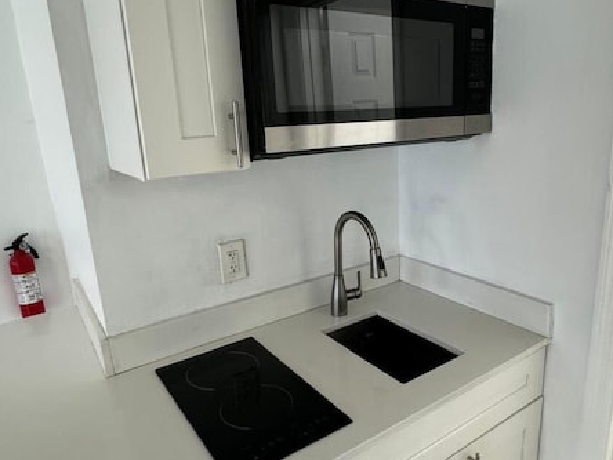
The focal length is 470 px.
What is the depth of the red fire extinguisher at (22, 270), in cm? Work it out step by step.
Edges: (17, 236), (35, 316)
Physical span: about 30.7 cm
Apparent span = sqrt((35 - 17)^2 + (316 - 236)^2) = 82 px
Depth = focal length * physical span / apparent span = 470 * 30.7 / 82 = 176.0 cm
